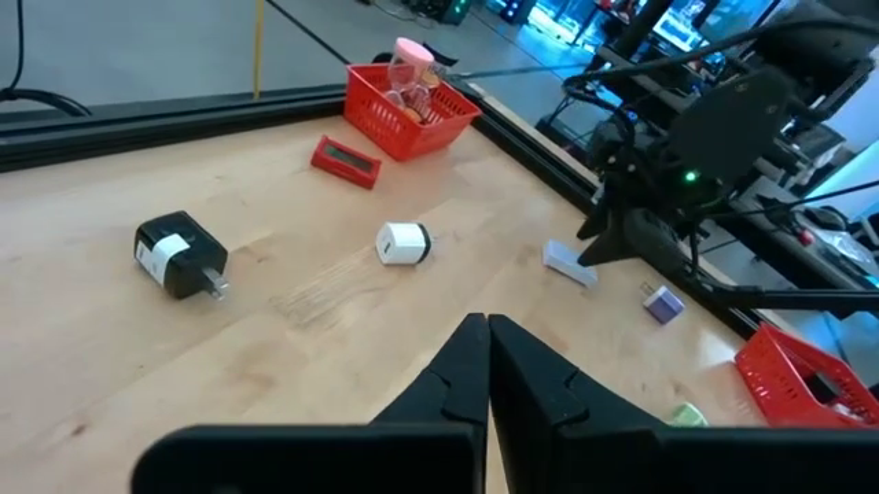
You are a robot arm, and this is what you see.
From the viewpoint of someone looking back toward the camera, is the small white cylinder at pixel column 405, row 243 right of the black plug?
no

If the rule is 'grab the small white cylinder at pixel column 405, row 243 unless it is farther from the camera than the black plug', should the small white cylinder at pixel column 405, row 243 be grabbed?
no

If a robot told to pick up whichever of the black plug or the small white cylinder at pixel column 405, row 243 is on the left grabbed the wrong one, which did it grab?
the small white cylinder

A time-of-flight sensor at the camera times light round trips. Which gives the shorter round trip: the black plug or the small white cylinder at pixel column 405, row 243?
the black plug

